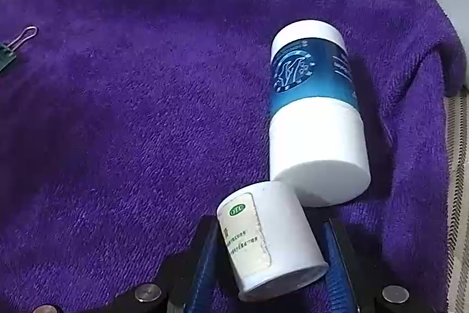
Q1. Would rotating the camera to the left push the purple towel @ (53, 182) further from the centre of view?
(a) yes
(b) no
A1. b

Q2. Should a rope on the small white bottle @ (316, 130) be pulled rightwards to centre it in the frame?
(a) no
(b) yes
A2. a

Q3. Is the left half of the image free of the small white bottle @ (316, 130)?
(a) no
(b) yes
A3. b

